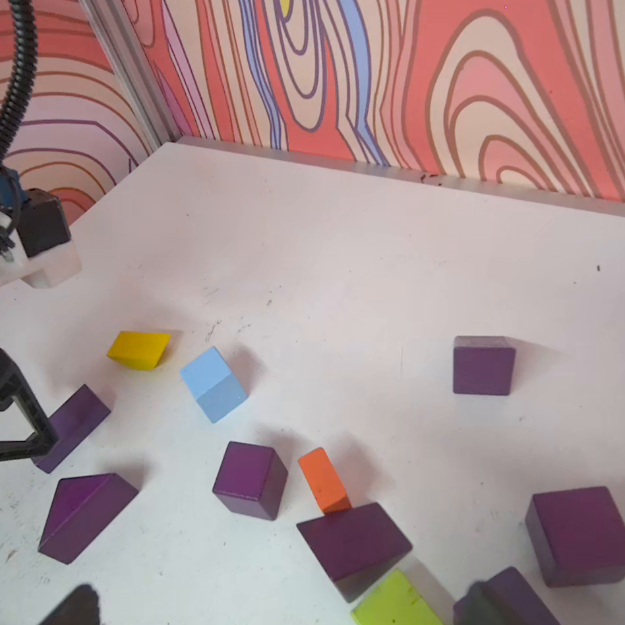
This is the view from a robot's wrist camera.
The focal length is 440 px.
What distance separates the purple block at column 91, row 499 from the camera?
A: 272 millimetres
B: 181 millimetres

A

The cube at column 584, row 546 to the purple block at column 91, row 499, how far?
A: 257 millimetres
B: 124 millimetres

A

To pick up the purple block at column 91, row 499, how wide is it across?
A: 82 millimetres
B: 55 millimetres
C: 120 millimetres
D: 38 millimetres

D

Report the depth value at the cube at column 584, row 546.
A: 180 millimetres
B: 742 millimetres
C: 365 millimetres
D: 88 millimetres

A

